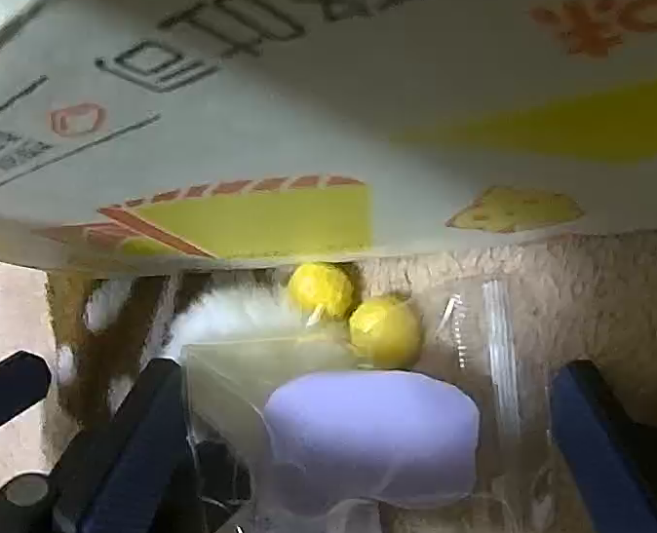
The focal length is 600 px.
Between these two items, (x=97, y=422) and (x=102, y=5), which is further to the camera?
(x=97, y=422)

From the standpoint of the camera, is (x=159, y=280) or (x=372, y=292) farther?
(x=159, y=280)

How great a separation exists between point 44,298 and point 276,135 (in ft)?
0.76

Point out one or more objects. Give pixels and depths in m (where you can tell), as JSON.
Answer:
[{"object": "box wall", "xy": [568, 3], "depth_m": 0.036}, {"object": "clear bag", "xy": [373, 441]}]

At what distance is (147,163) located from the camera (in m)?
0.07

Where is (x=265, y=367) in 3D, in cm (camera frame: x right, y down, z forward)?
(-1.6, 2.6, 15.1)

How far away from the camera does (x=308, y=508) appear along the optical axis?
0.455 ft

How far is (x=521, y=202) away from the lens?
0.09 metres

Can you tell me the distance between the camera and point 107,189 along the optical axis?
0.09 m

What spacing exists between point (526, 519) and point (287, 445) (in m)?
0.06

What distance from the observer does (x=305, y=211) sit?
9.5 centimetres

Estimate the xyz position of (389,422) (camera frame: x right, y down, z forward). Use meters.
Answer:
(0.013, 0.033, 0.125)

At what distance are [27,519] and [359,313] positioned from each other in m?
0.09

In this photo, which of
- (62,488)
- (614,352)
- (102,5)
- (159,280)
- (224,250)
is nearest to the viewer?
(102,5)

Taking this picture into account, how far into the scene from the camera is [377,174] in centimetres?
7.6

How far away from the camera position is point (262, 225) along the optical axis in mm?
107

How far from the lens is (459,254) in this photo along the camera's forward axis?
13.3cm

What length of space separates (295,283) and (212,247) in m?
0.03
